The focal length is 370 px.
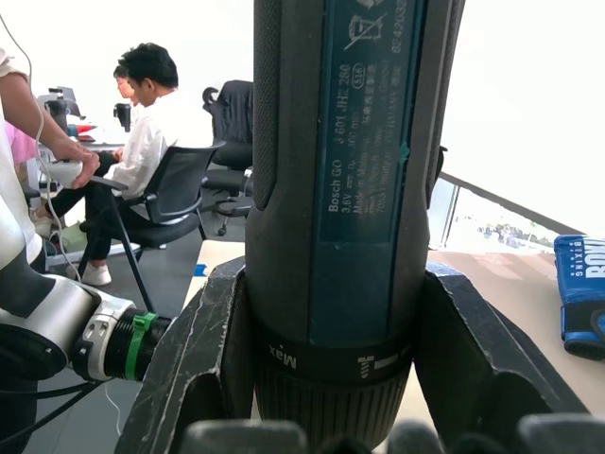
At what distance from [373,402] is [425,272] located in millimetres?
29

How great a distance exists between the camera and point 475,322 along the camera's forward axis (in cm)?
6.3

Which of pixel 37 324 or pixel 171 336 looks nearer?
pixel 171 336

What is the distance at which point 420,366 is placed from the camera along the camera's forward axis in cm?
8.0

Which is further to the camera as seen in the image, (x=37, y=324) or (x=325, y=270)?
(x=37, y=324)

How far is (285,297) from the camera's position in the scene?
0.069 m

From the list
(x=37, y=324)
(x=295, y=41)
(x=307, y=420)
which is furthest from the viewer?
(x=37, y=324)

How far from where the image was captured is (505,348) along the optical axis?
0.059 m

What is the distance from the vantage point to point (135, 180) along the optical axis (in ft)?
4.645

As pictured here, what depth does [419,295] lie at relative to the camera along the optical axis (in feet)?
0.247

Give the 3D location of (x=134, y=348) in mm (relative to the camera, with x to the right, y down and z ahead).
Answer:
(-142, 105, 309)

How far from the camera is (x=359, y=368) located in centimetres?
7.2

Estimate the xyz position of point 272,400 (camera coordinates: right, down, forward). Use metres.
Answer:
(-0.007, 0.040, 0.083)

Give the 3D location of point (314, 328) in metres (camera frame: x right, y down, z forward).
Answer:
(0.002, 0.019, 0.069)

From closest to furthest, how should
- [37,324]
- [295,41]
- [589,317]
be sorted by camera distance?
[295,41] < [37,324] < [589,317]

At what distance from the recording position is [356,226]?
0.063m

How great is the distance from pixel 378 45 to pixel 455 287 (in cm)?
4.5

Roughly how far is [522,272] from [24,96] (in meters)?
1.140

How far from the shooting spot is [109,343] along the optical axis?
0.308 meters

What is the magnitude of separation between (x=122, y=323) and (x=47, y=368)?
65 millimetres

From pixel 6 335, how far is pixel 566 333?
0.629 m

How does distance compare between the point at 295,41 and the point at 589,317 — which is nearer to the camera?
the point at 295,41

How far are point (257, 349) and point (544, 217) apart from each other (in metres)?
1.110
